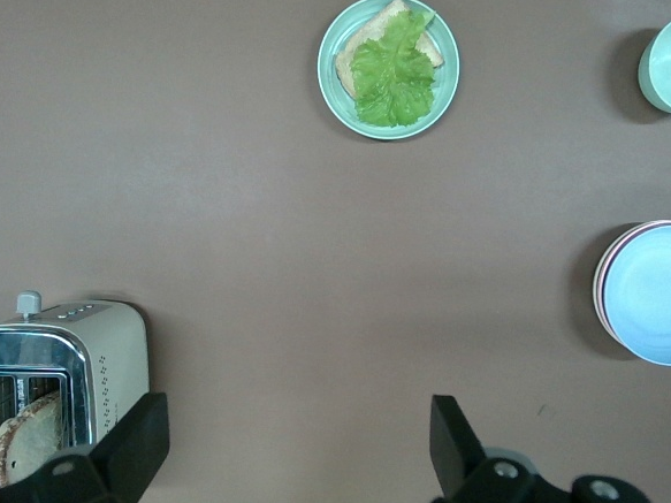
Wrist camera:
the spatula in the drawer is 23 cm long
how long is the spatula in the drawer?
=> the spatula is 23 cm long.
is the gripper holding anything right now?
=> no, the gripper doesn't appear to be holding anything.
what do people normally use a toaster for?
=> it's used for browning slices of bread.
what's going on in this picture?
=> a robot gripper is over a grayish-brown surface with a toaster holding bread, a plate of bread and lettuce, a stack of plates and part of a light green dish.
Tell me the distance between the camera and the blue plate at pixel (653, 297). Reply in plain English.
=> Looks like 0.659 m.
